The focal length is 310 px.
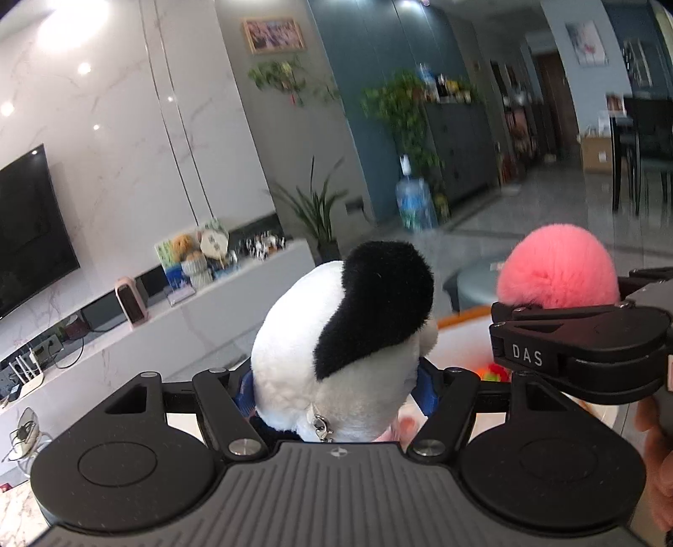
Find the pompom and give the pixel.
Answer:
[555,265]

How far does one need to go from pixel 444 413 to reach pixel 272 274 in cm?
160.5

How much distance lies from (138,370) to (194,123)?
1342 mm

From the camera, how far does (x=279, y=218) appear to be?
6.217ft

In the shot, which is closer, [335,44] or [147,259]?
[147,259]

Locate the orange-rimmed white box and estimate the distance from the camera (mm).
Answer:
(463,333), 326 mm

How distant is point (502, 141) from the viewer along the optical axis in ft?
11.631

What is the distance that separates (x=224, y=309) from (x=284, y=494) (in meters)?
1.559

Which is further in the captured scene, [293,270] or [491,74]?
[491,74]

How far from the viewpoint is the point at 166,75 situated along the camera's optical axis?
1292 mm

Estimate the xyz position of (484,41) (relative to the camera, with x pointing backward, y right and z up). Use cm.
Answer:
(-323.0, 214.7, 356.5)

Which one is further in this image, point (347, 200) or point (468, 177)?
point (468, 177)

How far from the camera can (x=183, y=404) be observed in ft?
0.280

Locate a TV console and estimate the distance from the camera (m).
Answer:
(189, 312), 1.388 m

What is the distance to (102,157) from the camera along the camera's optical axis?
1.197 m

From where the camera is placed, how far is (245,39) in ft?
5.015

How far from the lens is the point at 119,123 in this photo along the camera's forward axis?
3.967 feet

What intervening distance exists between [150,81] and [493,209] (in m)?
2.608

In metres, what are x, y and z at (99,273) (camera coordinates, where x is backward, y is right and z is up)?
(-1.294, -1.261, 0.045)

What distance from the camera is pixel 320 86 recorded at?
1.909m
